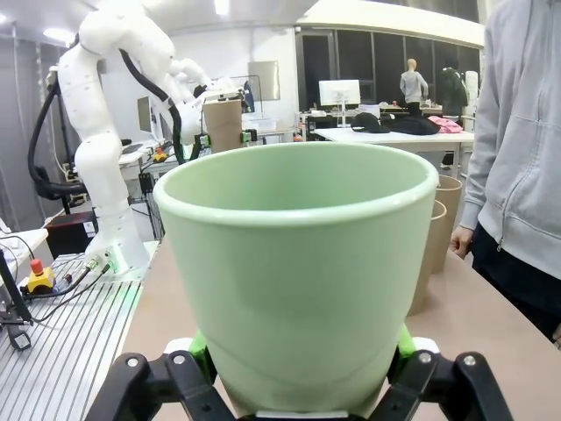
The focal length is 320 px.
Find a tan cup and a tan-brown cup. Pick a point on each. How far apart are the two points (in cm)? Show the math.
Tan cup: pixel (429, 262), depth ≈ 39.1 cm
Tan-brown cup: pixel (223, 116), depth ≈ 67.7 cm
Difference across the image ≈ 44.1 cm
Depth difference = 67.7 − 39.1 = 28.6 cm
Total distance = √(difference across the image² + depth difference²) = √(44.1² + 28.6²) = 52.6 cm
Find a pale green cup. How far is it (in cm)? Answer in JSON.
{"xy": [299, 239], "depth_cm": 5.5}
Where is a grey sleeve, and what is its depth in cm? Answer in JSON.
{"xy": [484, 155], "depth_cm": 66.8}
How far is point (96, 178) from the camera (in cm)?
71.1
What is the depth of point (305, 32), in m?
5.02
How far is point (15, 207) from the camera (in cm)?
281.5
